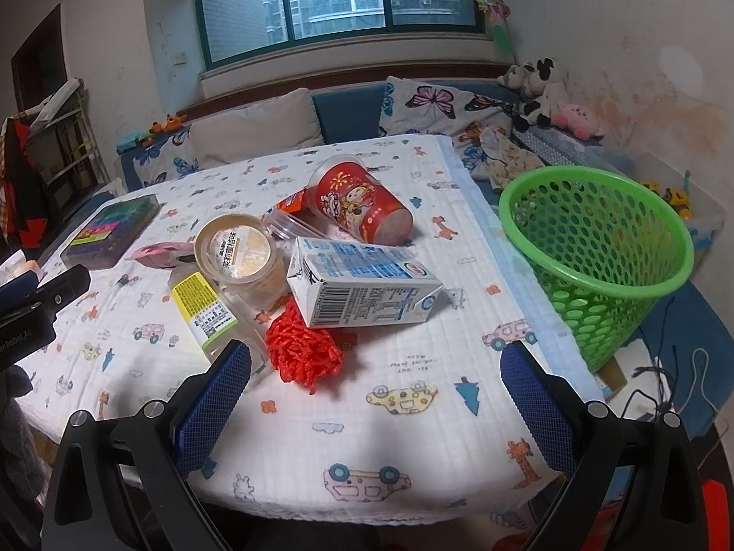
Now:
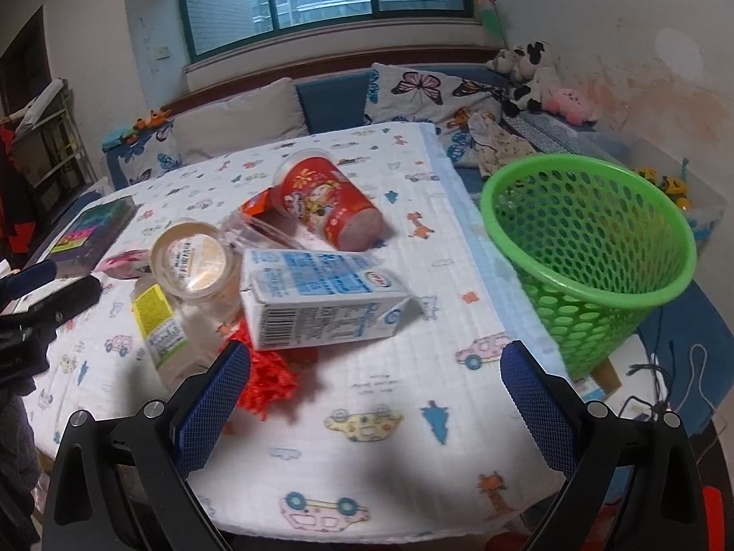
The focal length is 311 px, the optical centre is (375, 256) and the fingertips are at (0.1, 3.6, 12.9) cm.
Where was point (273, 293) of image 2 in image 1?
[329, 273]
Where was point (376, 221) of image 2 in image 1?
[406, 221]
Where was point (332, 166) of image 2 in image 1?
[364, 171]
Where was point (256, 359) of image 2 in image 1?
[307, 336]
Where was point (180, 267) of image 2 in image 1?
[225, 256]
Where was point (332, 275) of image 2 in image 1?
[376, 263]
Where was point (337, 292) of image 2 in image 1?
[384, 276]
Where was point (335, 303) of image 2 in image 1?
[383, 285]
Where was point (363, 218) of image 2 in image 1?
[394, 219]
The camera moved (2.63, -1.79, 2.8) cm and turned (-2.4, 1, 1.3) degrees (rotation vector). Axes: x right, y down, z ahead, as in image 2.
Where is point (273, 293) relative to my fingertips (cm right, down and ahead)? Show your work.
Match in image 1: (329, 273)
Lens distortion: too large to triangulate
Depth by eye ~ 17.3 cm
Right of the camera ~ -6.0 cm
Down from the camera ~ 2.2 cm
From the fingertips = (right, down, depth) - fingertips = (-6.0, 2.2, 17.3) - (0.1, 3.6, 12.9) = (-6.1, -1.4, 4.4) cm
Is that point where the fingertips would close? no
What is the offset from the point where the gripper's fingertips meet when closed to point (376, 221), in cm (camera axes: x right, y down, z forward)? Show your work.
Match in image 1: (406, 221)
Lens distortion: small
Without the rotation = (406, 221) rotated by (2.4, -1, -1.3) degrees = (400, 207)
Parallax in x = 400 - 376 = 24 px
Pixels from centre = 400 - 375 = 25 px
Depth = (focal length * move right - pixels from centre * move ahead) / parallax = (311 * 2.63 - 25 * 2.8) / 24 = (817.93 - 70) / 24 = 747.93 / 24 = 31.2 cm
Right of the camera = (x - centre x) * depth / focal length = (376 - 375) * 31.2 / 311 = 0.1 cm
Down from the camera = (y - centre y) * depth / focal length = (221 - 256) * 31.2 / 311 = -3.5 cm
From the fingertips = (right, down, depth) - fingertips = (0.1, -3.5, 31.2) - (0.1, 3.6, 12.9) = (0.0, -7.1, 18.3) cm
Is that point where the fingertips would close? no
